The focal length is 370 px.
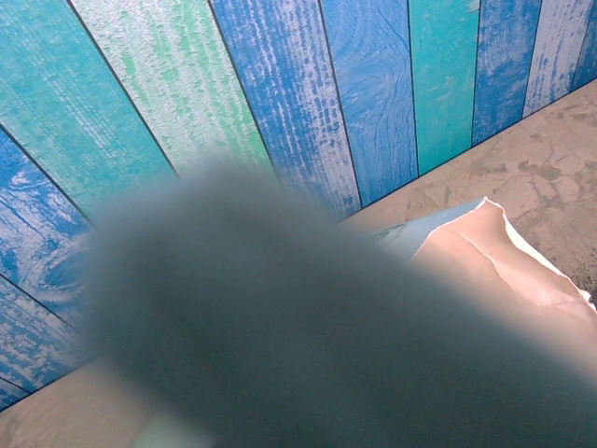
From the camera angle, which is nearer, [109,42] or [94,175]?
[109,42]

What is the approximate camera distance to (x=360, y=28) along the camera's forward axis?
0.36 metres

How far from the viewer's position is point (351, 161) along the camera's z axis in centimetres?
45.1

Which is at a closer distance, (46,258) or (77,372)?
(46,258)

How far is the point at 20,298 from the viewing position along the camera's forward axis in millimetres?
367

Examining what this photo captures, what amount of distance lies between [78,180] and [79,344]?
0.22 metres

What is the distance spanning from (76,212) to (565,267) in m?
0.48

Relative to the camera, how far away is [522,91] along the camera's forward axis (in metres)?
0.51

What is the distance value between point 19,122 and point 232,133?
175 mm

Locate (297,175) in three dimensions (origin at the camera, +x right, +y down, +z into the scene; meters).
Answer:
(-0.004, -0.058, 0.428)

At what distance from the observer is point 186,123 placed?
342 millimetres

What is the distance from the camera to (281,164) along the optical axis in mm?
412

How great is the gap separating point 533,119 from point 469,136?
93 mm

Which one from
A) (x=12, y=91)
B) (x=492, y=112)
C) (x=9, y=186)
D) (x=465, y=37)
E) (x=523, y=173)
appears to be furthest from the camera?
(x=492, y=112)

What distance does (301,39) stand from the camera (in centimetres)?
34.3

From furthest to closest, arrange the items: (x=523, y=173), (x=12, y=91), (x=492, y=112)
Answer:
(x=492, y=112) > (x=523, y=173) > (x=12, y=91)

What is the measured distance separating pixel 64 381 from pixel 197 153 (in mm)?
308

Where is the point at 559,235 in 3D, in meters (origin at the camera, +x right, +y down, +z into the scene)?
(0.275, 0.012, 0.382)

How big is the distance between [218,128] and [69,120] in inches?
4.97

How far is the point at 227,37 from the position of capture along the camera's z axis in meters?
0.32

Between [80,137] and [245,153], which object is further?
[245,153]

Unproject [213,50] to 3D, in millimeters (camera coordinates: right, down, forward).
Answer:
(-76, -152, 316)

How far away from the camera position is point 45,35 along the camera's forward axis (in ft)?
0.86
